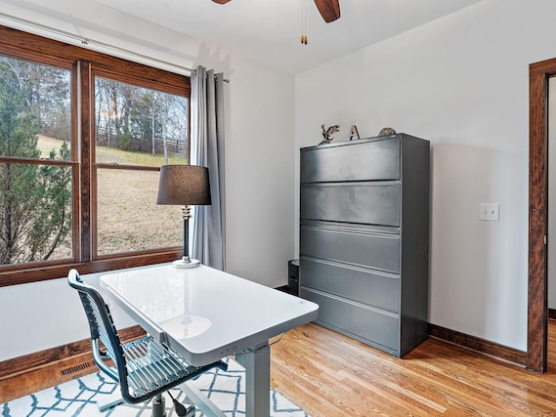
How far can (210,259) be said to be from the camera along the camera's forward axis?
2.88 meters

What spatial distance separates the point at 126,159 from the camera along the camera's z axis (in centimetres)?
264

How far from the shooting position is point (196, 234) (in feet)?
9.14

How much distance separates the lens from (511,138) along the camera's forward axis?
2.24 m

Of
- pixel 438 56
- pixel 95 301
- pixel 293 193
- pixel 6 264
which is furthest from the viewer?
pixel 293 193

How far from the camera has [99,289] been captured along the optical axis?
2491 mm

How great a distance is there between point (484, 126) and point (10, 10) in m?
3.24

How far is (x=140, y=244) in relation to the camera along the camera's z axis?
274cm

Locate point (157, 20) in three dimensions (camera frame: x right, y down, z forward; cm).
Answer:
(-95, -149, 261)

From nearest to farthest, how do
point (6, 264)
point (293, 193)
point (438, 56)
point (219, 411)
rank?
point (219, 411) < point (6, 264) < point (438, 56) < point (293, 193)

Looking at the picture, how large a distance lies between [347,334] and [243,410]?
117cm

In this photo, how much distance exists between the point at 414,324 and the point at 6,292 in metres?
2.82

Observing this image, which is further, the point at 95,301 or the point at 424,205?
the point at 424,205

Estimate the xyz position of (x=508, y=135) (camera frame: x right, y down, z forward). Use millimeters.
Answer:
(1595, -507, 2256)

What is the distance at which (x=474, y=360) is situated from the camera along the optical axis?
2.32 m

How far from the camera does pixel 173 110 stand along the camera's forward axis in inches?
115

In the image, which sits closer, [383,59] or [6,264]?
[6,264]

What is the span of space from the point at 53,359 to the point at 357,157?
8.56ft

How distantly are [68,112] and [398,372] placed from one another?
2910mm

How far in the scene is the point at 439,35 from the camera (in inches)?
102

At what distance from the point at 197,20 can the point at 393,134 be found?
1.78 meters

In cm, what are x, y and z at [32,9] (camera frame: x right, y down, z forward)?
(-158, -129, 214)

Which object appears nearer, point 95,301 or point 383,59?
point 95,301
